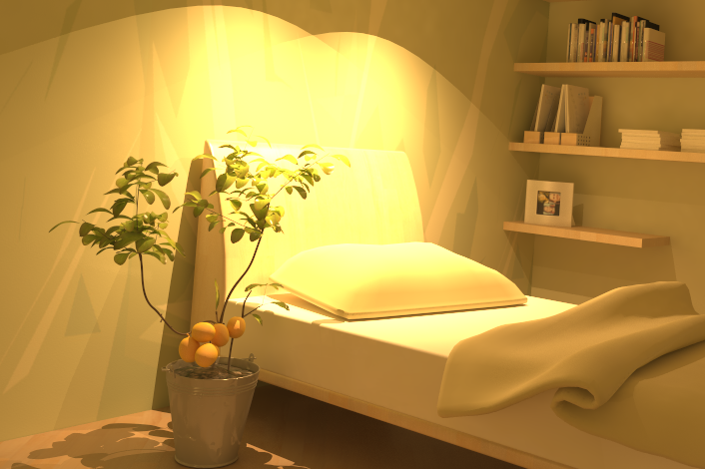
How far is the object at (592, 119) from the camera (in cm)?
437.0
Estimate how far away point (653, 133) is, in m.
4.132
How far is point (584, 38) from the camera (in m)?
4.383
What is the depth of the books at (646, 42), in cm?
417.8
